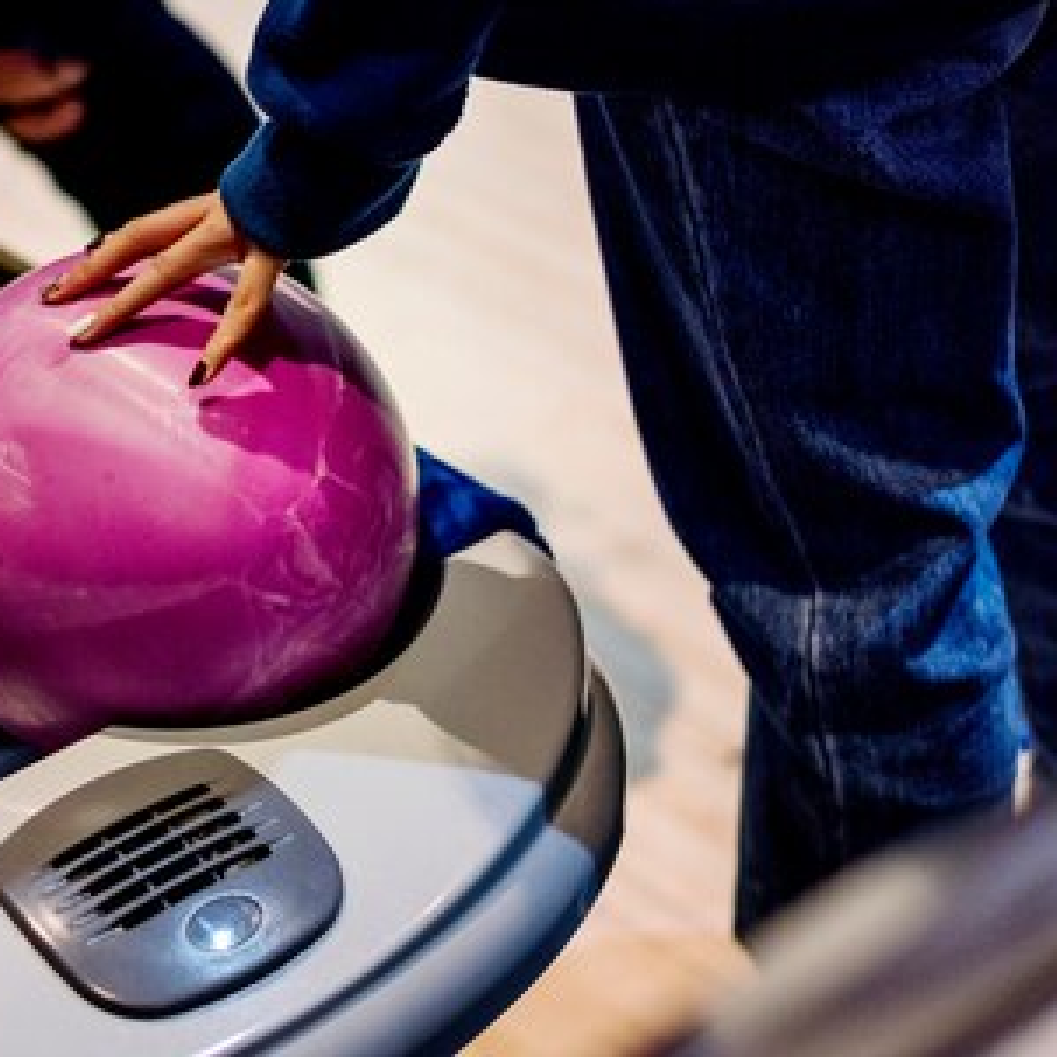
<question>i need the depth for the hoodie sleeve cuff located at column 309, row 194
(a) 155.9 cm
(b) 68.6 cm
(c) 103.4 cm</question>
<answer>a</answer>
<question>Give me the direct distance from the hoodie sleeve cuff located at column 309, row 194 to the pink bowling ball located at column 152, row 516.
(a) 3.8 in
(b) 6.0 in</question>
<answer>b</answer>
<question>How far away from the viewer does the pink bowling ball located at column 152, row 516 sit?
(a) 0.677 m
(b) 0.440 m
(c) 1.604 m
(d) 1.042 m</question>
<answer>c</answer>
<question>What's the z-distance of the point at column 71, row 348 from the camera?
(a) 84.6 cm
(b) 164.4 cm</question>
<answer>b</answer>
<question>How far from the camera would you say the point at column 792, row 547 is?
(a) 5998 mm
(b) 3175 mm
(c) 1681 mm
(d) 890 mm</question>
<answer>c</answer>
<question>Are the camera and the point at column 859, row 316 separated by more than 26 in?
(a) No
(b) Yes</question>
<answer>b</answer>
